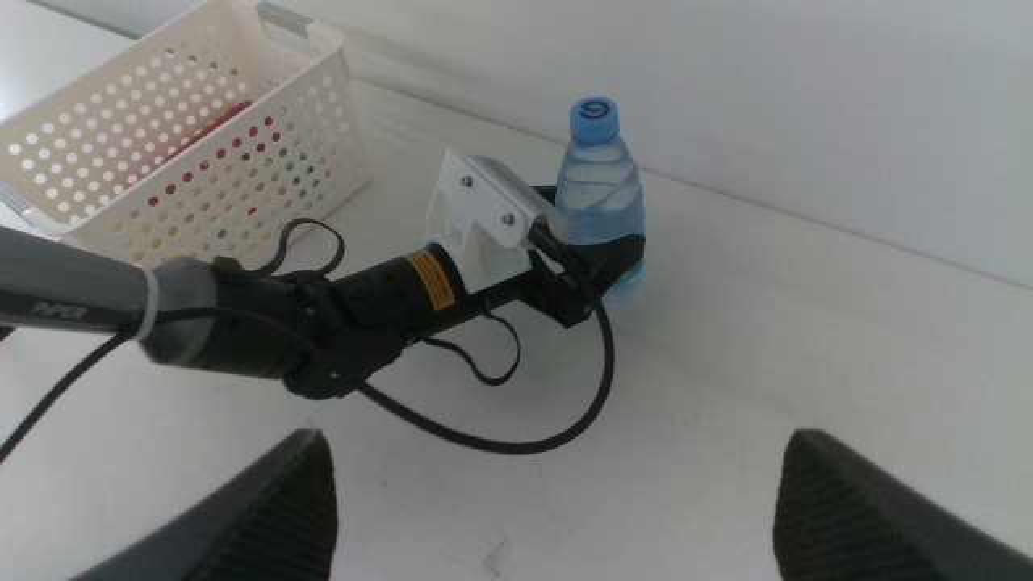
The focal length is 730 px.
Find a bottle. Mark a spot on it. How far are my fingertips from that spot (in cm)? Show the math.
Where the fingertips would meet: at (556, 483), depth ≈ 11.9 cm
Bottle: at (598, 179), depth ≈ 47.5 cm
Forward = object depth - fingertip depth = 47.5 - 11.9 = 35.6 cm
Right of the fingertips ≈ 4.6 cm
Down from the fingertips ≈ -10.2 cm
Total distance = √(forward² + right² + down²) = √(35.6² + 4.6² + (-10.2)²) = 37.3 cm
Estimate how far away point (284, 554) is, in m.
0.097
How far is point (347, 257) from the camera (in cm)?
64.6
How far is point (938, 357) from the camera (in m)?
0.519
